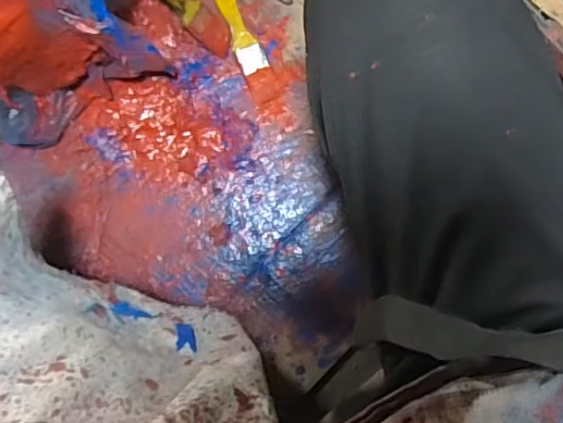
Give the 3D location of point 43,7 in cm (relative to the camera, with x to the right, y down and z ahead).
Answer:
(-19.6, -17.0, 51.6)

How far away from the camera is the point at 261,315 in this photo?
2.295 ft

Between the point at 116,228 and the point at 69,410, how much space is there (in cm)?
38.4

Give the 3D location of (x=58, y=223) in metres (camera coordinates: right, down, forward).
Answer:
(-0.254, 0.013, 0.714)

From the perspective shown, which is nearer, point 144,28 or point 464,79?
point 464,79

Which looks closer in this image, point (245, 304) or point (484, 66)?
point (484, 66)

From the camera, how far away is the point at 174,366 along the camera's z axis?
0.441 metres

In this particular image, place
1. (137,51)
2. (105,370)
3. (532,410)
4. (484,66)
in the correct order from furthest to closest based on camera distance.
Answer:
1. (137,51)
2. (105,370)
3. (484,66)
4. (532,410)

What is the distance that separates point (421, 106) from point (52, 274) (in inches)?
12.05

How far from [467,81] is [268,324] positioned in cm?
46.6

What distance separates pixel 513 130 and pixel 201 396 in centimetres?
25.7

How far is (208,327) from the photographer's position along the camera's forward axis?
51.1 centimetres

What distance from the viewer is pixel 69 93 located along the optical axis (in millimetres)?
679

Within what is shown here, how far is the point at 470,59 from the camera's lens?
11.34 inches

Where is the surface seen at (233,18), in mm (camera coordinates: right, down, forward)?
(-55, -226, 700)

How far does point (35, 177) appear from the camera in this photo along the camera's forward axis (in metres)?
0.716

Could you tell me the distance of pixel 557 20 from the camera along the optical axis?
0.586m

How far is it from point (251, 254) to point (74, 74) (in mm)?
269

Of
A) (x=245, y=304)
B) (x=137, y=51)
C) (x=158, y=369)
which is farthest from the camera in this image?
(x=245, y=304)

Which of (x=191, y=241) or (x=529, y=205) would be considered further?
(x=191, y=241)

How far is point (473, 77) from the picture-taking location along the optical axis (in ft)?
0.950

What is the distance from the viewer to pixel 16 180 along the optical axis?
0.725 meters

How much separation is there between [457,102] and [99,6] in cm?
37.1
